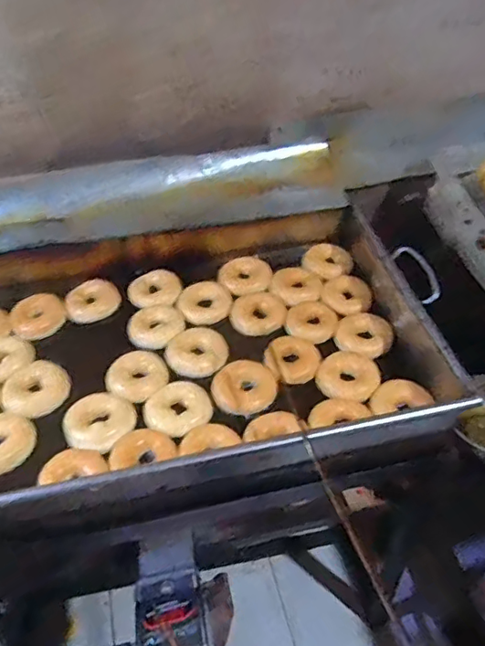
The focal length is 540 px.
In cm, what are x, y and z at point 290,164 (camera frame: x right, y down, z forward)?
(9.3, -30.6, 103.8)

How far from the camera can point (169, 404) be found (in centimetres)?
80.0

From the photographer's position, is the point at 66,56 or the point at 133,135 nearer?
the point at 66,56

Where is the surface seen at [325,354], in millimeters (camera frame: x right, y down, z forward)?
(134, 50, 871)

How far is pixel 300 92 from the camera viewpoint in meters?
0.99

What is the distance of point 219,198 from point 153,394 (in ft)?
1.36

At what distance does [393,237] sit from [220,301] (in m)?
0.45

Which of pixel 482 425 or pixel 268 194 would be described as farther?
pixel 482 425

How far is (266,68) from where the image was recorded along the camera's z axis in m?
0.95

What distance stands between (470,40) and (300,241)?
1.859 ft

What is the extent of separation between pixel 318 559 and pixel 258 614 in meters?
0.19

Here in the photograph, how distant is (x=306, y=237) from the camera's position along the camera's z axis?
1045mm

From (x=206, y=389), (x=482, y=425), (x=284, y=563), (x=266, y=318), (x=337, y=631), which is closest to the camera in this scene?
(x=206, y=389)

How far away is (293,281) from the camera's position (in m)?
0.99

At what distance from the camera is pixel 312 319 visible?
2.997 feet

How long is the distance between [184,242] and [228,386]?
0.34 meters

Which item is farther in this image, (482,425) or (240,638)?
(240,638)

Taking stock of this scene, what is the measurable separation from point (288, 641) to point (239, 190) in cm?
101.1

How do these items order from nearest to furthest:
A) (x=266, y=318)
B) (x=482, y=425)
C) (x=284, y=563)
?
(x=266, y=318) < (x=482, y=425) < (x=284, y=563)

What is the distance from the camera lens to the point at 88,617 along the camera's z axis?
4.243ft

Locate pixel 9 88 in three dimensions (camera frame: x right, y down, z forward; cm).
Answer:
(-36.9, -37.3, 86.7)

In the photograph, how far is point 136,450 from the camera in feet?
2.43

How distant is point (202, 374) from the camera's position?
0.84m
